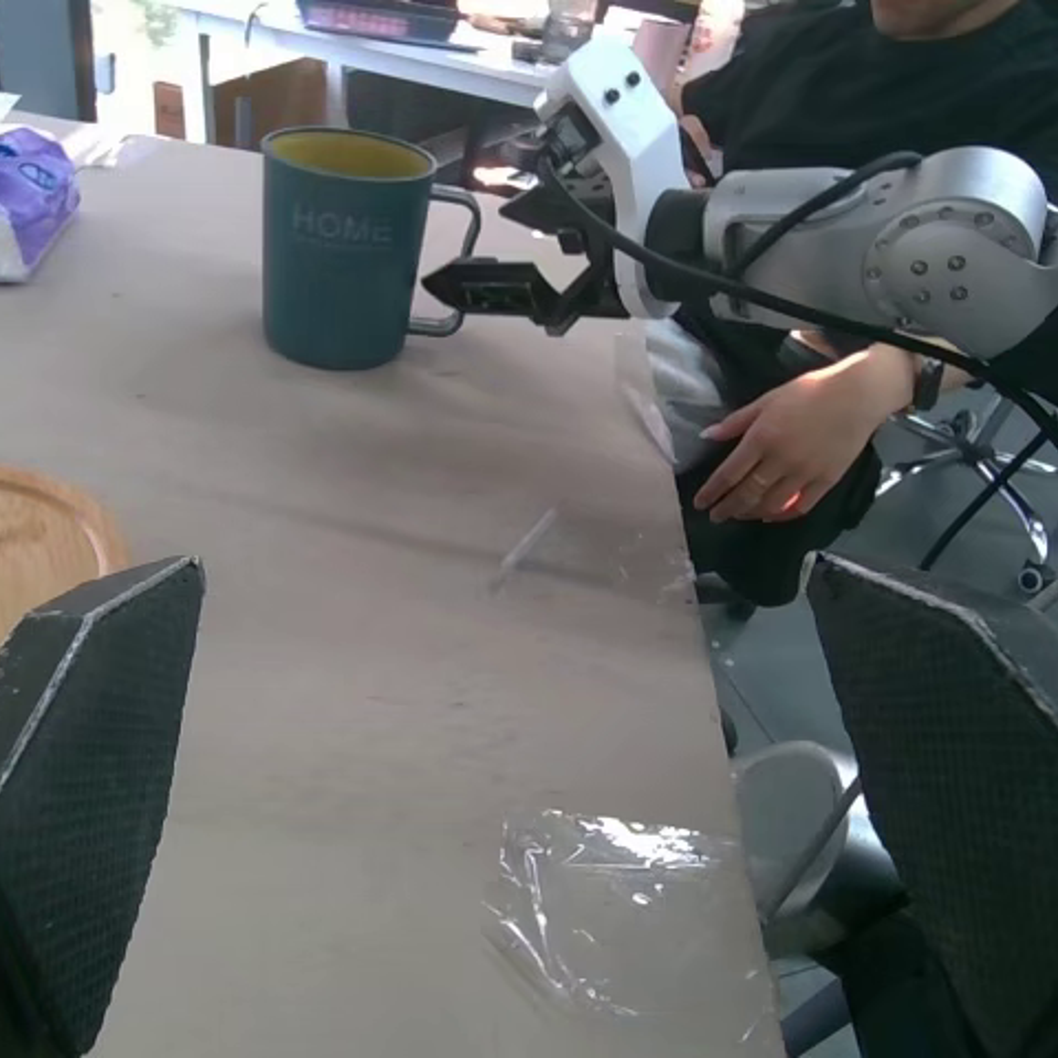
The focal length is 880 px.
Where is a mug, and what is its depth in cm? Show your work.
Location: (349, 245)
Edge pixels: (371, 135), (371, 366)
Size in the image = 366 - 135 = 231 px
Actual size: about 10.9 cm
Depth = focal length * actual size / size in the image = 880 * 10.9 / 231 = 41.5 cm
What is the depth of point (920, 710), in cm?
7.9
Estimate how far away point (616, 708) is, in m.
0.280
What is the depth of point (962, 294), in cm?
29.4
